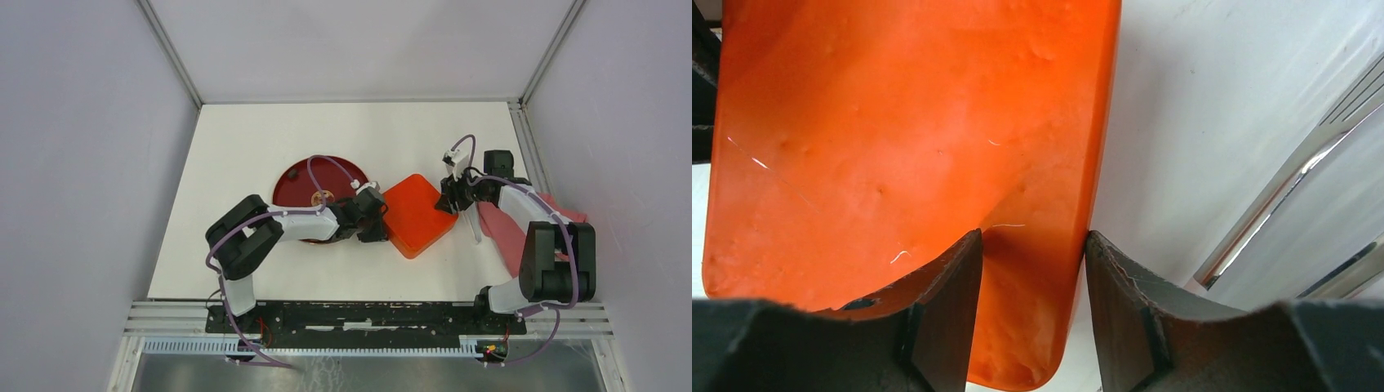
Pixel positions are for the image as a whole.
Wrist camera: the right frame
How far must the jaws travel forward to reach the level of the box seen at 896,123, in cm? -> about 4.3 cm
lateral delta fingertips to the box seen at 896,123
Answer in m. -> left 0.060 m
